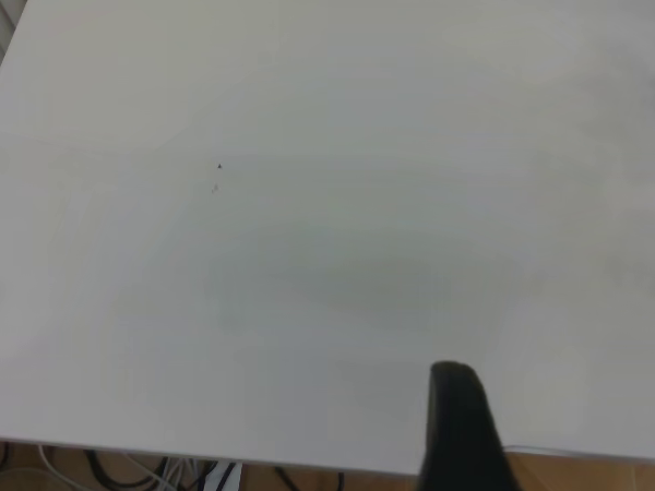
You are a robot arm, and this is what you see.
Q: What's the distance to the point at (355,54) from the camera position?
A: 0.63 meters from the camera.
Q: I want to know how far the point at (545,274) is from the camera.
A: 0.52 meters.
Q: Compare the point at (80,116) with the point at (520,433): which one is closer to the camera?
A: The point at (520,433), I think.
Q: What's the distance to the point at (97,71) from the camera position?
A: Looks like 0.63 meters.
